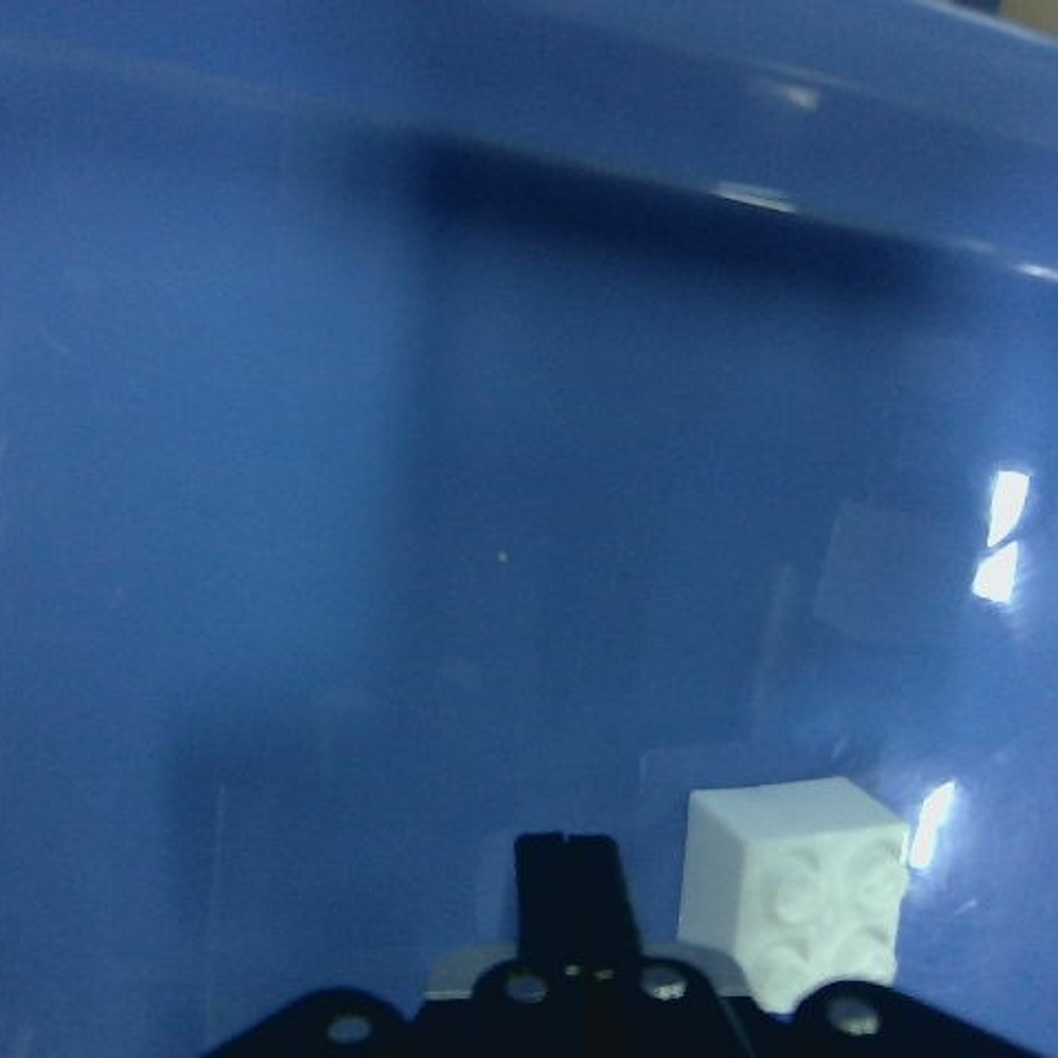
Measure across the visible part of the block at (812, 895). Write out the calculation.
True span ≈ 3.7 cm
Opposite edges: (682, 895), (902, 895)
Apparent span = 902 - 682 = 220 px
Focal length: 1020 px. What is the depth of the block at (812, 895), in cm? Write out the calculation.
Depth = focal length * true span / apparent span = 1020 * 3.7 / 220 = 17.2 cm
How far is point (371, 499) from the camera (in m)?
0.15
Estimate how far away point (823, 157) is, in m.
0.15
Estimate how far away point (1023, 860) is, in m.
0.21
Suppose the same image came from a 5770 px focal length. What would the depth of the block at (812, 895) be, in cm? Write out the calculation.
Depth = focal length * true span / apparent span = 5770 * 3.7 / 220 = 97.0 cm
